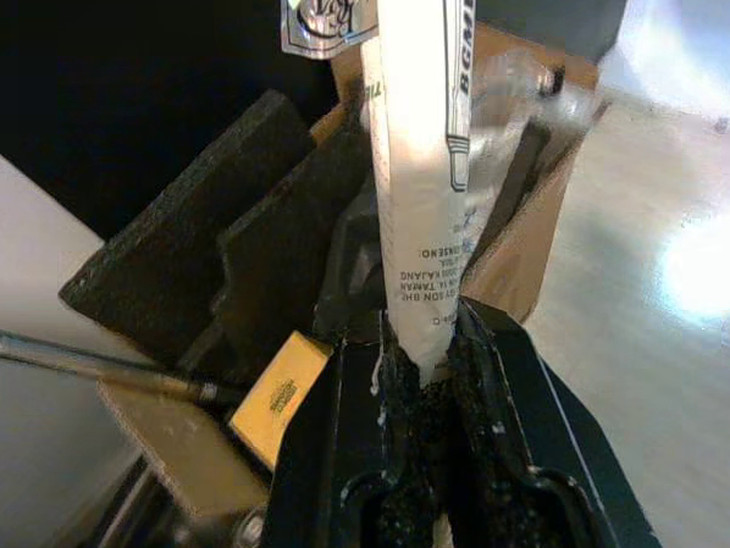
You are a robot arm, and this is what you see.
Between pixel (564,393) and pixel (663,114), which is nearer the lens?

pixel (564,393)

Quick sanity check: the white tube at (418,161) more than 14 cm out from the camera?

no

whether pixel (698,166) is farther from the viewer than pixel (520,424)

yes

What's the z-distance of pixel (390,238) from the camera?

7.2 cm

